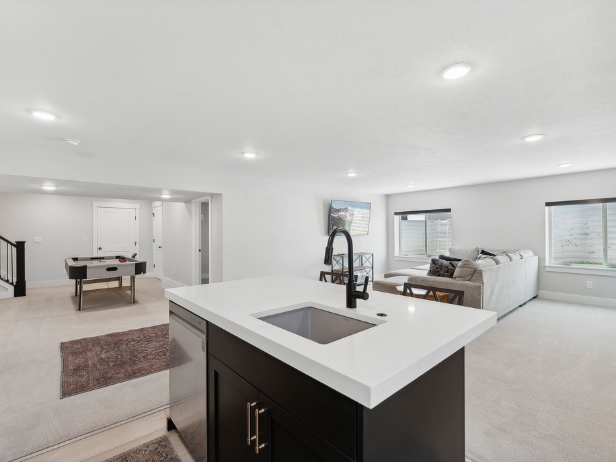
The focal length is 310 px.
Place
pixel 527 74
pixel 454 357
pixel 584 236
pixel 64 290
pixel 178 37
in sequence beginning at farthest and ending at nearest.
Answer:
1. pixel 64 290
2. pixel 584 236
3. pixel 527 74
4. pixel 178 37
5. pixel 454 357

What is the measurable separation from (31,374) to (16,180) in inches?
94.4

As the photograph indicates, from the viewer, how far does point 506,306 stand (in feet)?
14.9

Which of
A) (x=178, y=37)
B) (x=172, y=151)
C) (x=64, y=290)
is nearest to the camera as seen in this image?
(x=178, y=37)

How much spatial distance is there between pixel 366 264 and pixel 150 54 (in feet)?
22.0

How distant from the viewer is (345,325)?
5.16ft

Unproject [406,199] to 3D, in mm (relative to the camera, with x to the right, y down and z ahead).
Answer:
(2457, -790, 7857)

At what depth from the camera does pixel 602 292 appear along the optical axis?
516 centimetres

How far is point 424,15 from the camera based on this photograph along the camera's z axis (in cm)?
149

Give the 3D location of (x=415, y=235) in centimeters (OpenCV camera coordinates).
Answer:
(267, 12, 784)

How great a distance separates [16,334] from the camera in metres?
3.78

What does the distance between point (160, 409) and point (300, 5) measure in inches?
108

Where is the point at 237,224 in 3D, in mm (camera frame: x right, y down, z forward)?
(-1188, -112, 5239)

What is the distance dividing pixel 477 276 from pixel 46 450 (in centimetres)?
431

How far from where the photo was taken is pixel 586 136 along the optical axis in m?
3.31

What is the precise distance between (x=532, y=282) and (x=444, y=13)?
5543 millimetres

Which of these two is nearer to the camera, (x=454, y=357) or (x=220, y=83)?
(x=454, y=357)

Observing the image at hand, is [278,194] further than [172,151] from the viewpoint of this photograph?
Yes

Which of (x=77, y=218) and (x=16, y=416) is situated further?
(x=77, y=218)

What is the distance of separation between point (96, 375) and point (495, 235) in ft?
22.3

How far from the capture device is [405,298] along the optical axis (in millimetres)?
1788

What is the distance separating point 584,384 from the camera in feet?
8.70

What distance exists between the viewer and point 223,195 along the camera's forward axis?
199 inches
